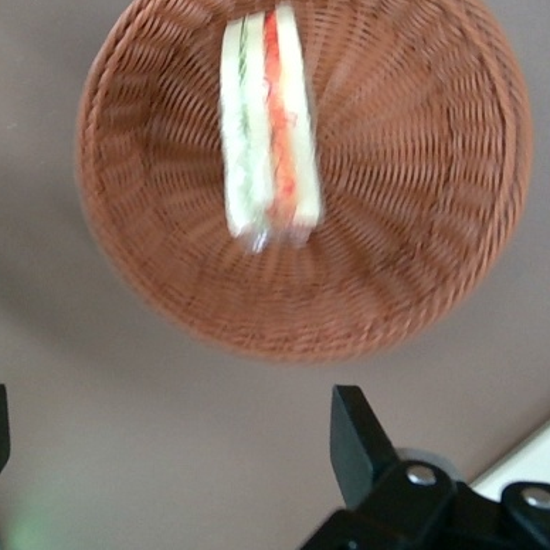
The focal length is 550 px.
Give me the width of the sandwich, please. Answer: Width-wise, the sandwich comes in at 54 mm.
